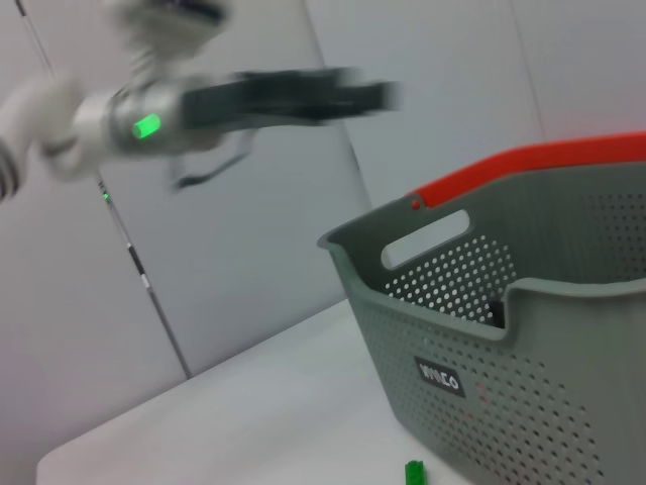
> Please report how much more distance separates the camera from the point at column 118, row 203 than from the point at column 473, row 277. Answer in a sentence.
The range offset of the point at column 118, row 203 beyond the point at column 473, row 277 is 0.216 metres.
> I need to know: is the point at column 272, row 263 over 0.62 metres from the camera? True or false?
True
> Out of the point at column 155, row 386 and the point at column 432, row 22, which one is the farther away? Answer in a sentence.
Seen from the camera, of the point at column 155, row 386 and the point at column 432, row 22 the further one is the point at column 155, row 386.
> What's the distance to the point at column 41, row 201 from the camera position? Answer in a sentence.
The distance between the lens and the point at column 41, row 201 is 0.830 metres.
> How far apart, point to point, are the point at column 246, row 381 and the point at column 432, row 22? Answer in a sentence.
The straight-line distance between the point at column 246, row 381 and the point at column 432, row 22 is 0.513 metres.
